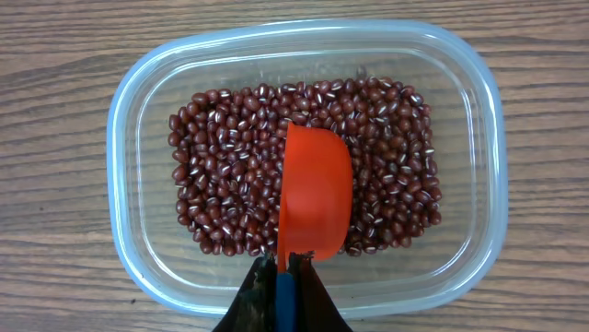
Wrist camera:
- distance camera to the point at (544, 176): 18 cm
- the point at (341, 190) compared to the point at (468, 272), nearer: The point at (341, 190)
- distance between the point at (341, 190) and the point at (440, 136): 11 cm
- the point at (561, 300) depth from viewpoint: 18 cm
